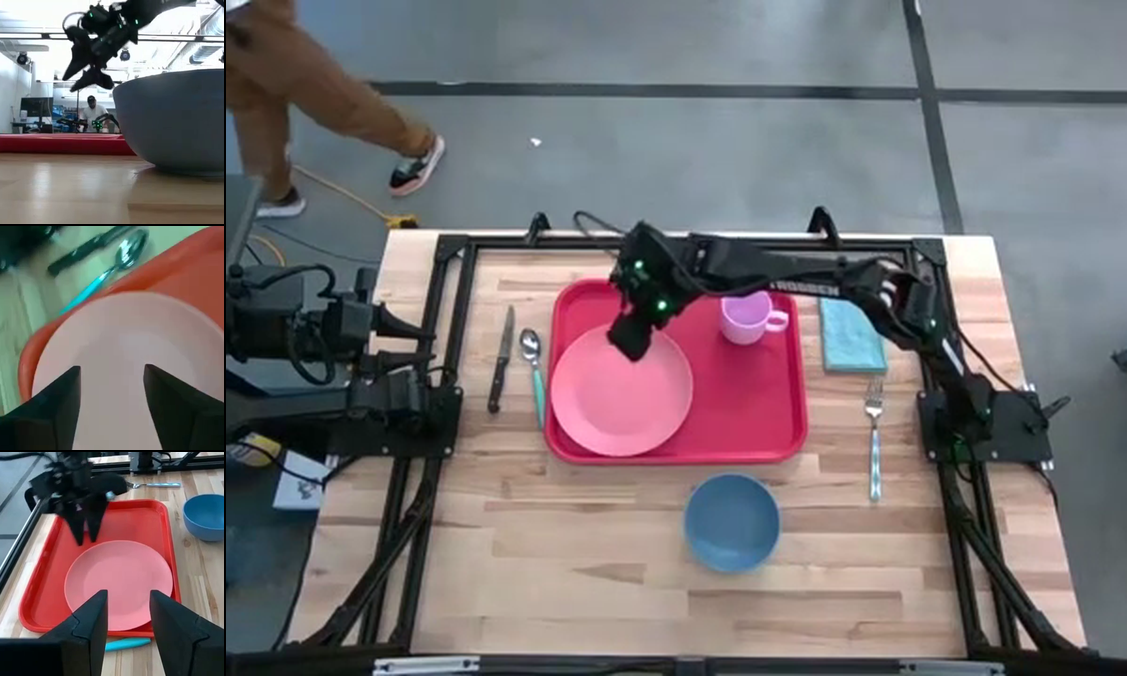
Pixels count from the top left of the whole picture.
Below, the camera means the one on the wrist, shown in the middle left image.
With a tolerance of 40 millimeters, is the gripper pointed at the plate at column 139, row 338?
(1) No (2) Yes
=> (1) No
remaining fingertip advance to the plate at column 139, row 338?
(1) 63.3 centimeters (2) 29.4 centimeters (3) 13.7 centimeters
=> (3) 13.7 centimeters
